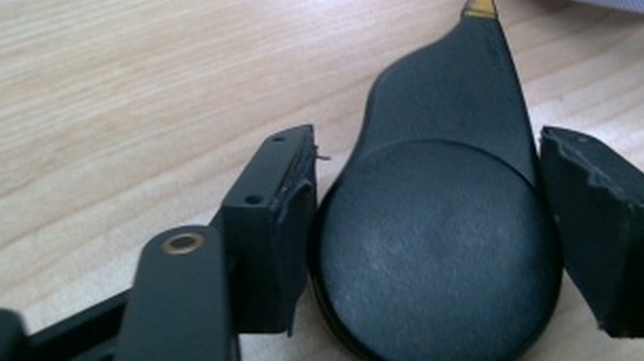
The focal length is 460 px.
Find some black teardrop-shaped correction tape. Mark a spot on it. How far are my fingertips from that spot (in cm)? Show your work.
Where the fingertips would meet: at (421, 184), depth ≈ 11.4 cm
Black teardrop-shaped correction tape: at (436, 264), depth ≈ 8.1 cm
Ahead = object depth - fingertip depth = 8.1 - 11.4 = -3.3 cm
Right of the fingertips ≈ 0.0 cm
Down from the fingertips ≈ 1.2 cm
Straight-line distance = sqrt(ahead^2 + right^2 + down^2) = sqrt((-3.3)^2 + 0.0^2 + 1.2^2) = 3.5 cm
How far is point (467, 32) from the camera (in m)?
0.107
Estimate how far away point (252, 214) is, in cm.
6.7
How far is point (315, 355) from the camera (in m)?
0.096
